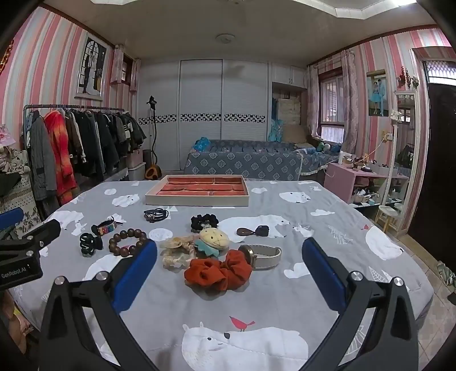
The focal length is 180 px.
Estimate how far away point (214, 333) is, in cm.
16.1
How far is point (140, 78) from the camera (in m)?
3.04
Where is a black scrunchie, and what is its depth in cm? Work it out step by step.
Position in the image: (200, 222)
Edge pixels: (190, 225), (216, 218)
Apparent span = √((216 − 190)² + (225 − 218)²) = 27 px
Real span ≈ 6.5 cm
Distance from the camera = focal length × real span ÷ apparent span = 180 × 6.5 ÷ 27 = 43.3 cm
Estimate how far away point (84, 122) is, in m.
1.26
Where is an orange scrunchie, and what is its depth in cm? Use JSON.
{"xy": [228, 274], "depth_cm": 23.3}
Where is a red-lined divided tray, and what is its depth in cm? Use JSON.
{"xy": [174, 189], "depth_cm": 66.0}
